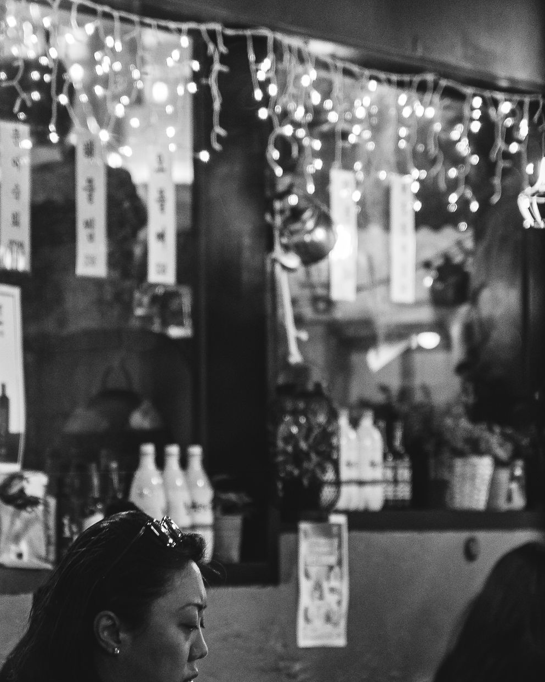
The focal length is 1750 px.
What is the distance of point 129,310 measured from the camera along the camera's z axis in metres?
6.24

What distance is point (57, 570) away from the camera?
2986mm

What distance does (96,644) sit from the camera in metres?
2.89

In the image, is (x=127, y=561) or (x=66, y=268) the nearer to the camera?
(x=127, y=561)

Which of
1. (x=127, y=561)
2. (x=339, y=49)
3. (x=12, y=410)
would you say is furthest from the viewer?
(x=339, y=49)

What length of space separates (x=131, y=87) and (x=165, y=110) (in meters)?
0.17

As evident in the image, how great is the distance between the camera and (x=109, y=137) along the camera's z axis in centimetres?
601

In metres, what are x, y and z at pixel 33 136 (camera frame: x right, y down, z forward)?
(-0.81, -0.70, 6.00)

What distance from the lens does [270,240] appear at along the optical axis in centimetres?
649

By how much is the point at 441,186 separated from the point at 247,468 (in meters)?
1.84

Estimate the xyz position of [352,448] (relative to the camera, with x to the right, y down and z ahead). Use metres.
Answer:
(0.30, 0.40, 6.49)

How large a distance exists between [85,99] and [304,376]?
4.10 ft

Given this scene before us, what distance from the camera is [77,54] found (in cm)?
605

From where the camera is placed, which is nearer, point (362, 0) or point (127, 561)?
point (127, 561)

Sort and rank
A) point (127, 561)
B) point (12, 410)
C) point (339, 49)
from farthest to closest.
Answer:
point (339, 49), point (12, 410), point (127, 561)

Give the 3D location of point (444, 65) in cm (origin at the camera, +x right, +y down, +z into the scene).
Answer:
(69, -109, 711)

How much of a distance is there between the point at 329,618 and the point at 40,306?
1563 millimetres

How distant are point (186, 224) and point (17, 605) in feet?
5.55

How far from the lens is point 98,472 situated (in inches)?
221

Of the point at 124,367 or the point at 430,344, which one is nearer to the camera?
the point at 124,367

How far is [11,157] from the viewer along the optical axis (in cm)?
576

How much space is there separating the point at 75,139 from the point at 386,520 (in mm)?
1879

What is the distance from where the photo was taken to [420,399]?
744 cm
